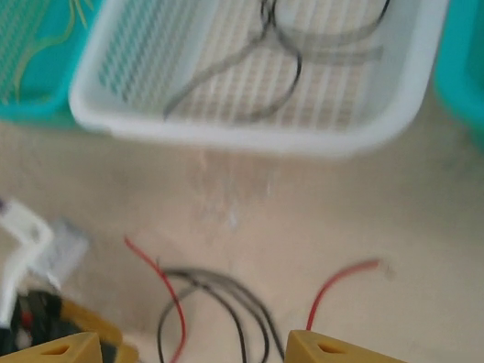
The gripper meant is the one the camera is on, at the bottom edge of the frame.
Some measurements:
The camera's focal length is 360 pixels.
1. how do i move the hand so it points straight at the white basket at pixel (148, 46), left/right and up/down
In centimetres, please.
The move is 4.6 centimetres left and 6.4 centimetres up.
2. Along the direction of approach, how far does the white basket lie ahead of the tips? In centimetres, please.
Close to 32.9 centimetres.
